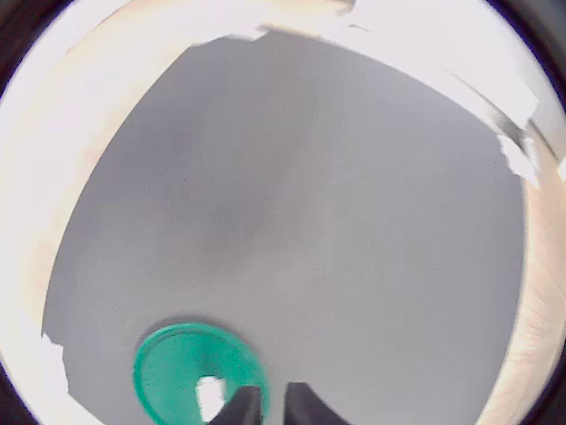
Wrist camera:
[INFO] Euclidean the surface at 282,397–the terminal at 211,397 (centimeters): 4.3
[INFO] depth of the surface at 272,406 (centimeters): 15.3
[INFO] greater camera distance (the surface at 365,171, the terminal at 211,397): surface at 365,171
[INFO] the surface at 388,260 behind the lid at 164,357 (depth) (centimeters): 3.6
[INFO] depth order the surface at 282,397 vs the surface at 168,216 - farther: surface at 168,216
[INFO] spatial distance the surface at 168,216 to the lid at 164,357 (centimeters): 9.1
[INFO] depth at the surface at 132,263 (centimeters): 17.8
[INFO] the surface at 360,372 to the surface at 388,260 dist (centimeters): 7.6
